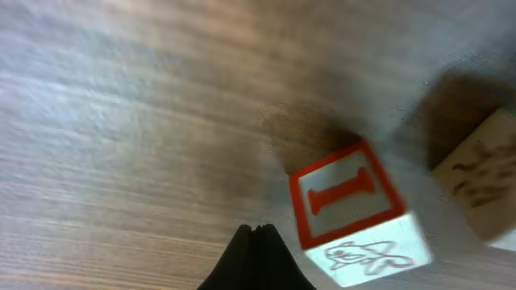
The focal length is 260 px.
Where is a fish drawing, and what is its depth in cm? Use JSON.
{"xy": [368, 254], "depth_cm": 7.2}
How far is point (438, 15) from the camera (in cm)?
6.2
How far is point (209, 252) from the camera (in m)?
0.12
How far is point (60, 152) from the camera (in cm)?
8.3
